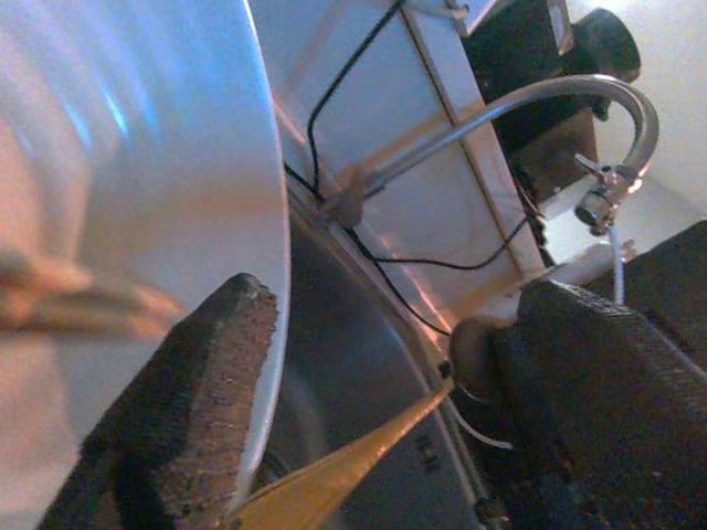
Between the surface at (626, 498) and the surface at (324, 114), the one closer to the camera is the surface at (626, 498).
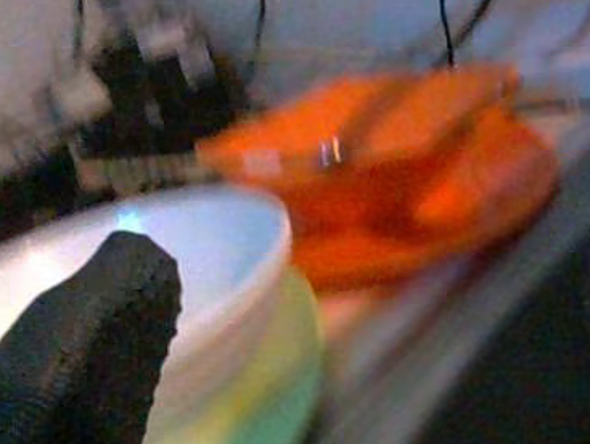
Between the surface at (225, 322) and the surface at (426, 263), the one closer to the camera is the surface at (225, 322).
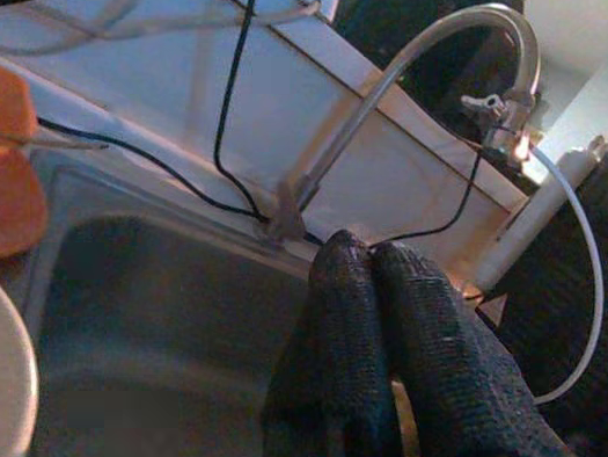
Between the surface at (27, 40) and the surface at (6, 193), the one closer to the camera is the surface at (6, 193).
